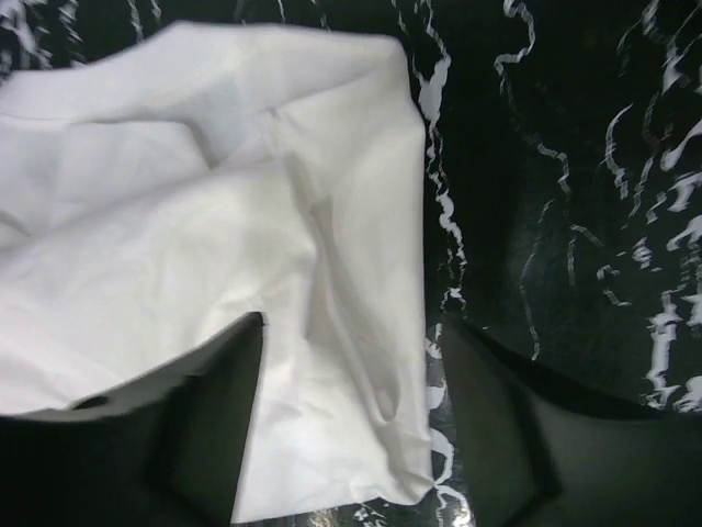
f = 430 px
The distance separating the surface at column 634, row 78 and the surface at column 291, row 131 is roughly 15.4 cm.
A straight line from the surface at column 579, row 25 to the surface at column 185, row 397 would be 21.2 cm long.
Of the pair the surface at column 291, row 131 and the surface at column 185, row 397, the one farther out is the surface at column 291, row 131.
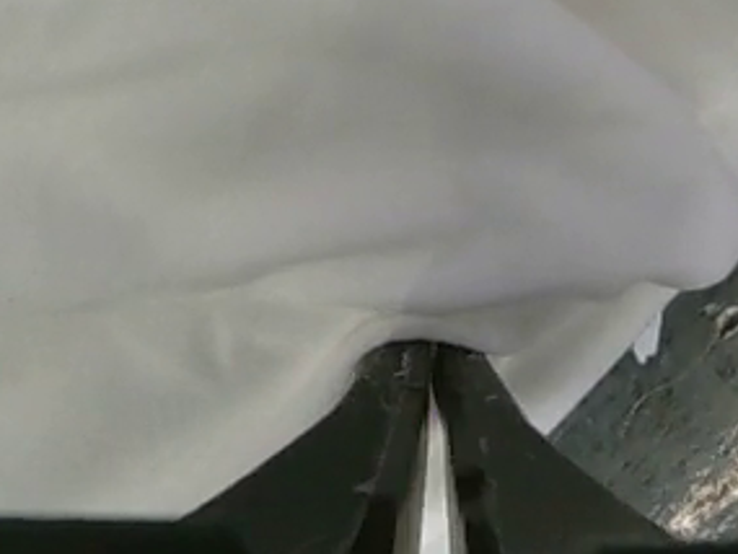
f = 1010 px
The distance separating the surface at column 503, row 446 and the surface at column 91, row 154 is roughly 7.2 cm.
A straight line from the surface at column 374, row 443 to the surface at column 682, row 169 would be 6.2 cm long.
Of the pair the surface at column 682, row 169 and the surface at column 511, row 524, the one farther out is the surface at column 682, row 169.
